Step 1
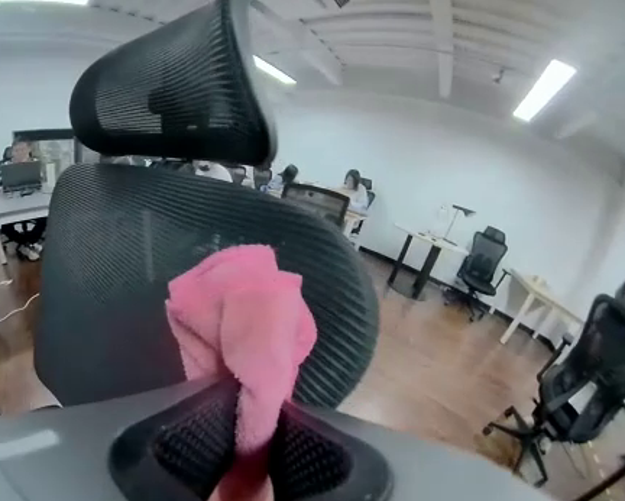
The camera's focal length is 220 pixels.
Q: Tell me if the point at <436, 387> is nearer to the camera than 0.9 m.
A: No.
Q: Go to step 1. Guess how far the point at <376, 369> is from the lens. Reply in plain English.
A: Roughly 1.4 m from the viewpoint.
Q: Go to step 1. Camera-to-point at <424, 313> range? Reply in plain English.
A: The point at <424, 313> sits about 2.3 m away.
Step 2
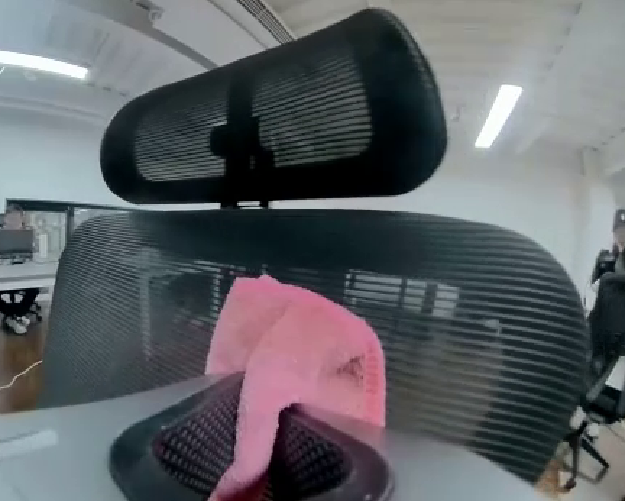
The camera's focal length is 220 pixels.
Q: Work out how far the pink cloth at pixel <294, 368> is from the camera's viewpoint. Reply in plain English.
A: Maybe 0.1 m.
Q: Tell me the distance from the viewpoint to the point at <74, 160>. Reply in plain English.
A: Estimated at 1.7 m.
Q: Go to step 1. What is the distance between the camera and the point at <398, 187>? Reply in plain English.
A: It's roughly 3.2 m from the lens.
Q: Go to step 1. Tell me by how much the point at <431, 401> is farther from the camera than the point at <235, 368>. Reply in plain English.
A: Something like 1.1 m.
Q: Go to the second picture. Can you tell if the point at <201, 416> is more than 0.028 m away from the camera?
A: Yes.
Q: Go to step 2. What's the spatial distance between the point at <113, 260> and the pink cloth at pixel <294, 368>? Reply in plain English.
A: roughly 0.2 m
